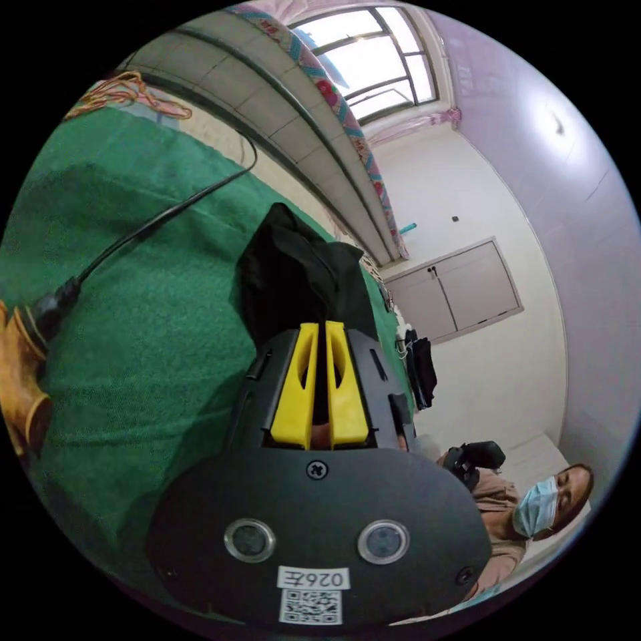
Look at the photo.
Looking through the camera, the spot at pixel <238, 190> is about 8.7 in away.
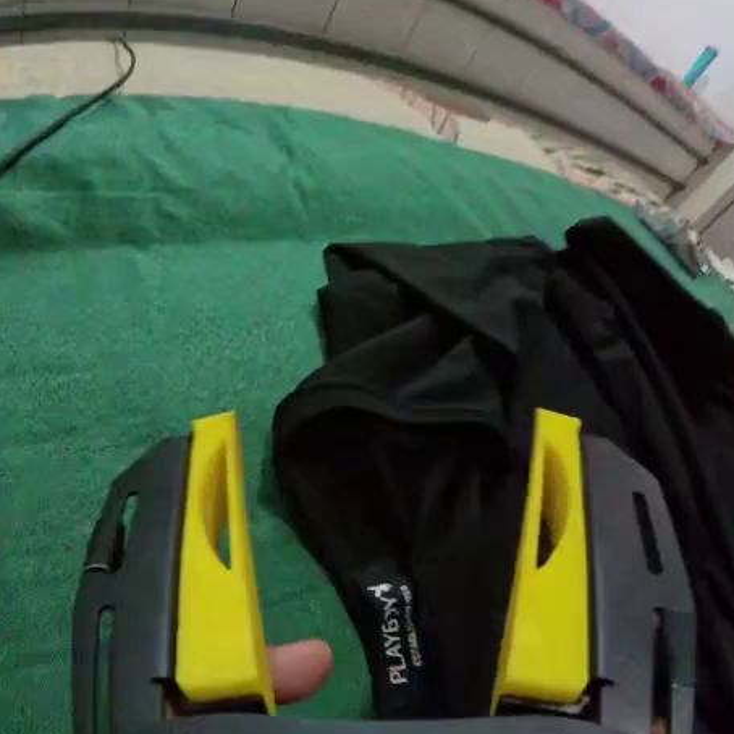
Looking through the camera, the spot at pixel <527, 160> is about 30.7 in away.
